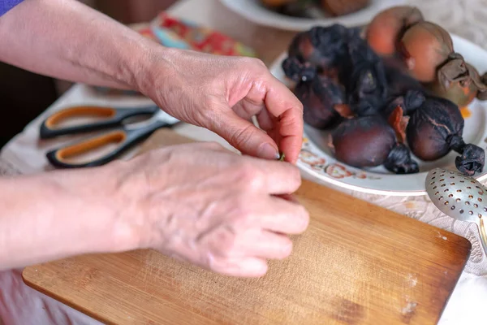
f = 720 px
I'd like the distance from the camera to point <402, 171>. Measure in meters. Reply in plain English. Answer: Looking through the camera, point <402, 171> is about 0.641 meters away.
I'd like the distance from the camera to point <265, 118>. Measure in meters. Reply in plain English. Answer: Looking through the camera, point <265, 118> is about 0.640 meters away.
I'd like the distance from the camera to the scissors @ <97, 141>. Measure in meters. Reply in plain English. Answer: Looking through the camera, the scissors @ <97, 141> is about 0.699 meters away.
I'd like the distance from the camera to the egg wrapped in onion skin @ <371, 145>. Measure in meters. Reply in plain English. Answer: Looking through the camera, the egg wrapped in onion skin @ <371, 145> is about 0.628 meters away.
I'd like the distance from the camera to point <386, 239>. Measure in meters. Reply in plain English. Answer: Looking through the camera, point <386, 239> is about 0.602 meters away.
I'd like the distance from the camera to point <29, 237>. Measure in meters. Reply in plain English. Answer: Looking through the camera, point <29, 237> is about 0.500 meters away.
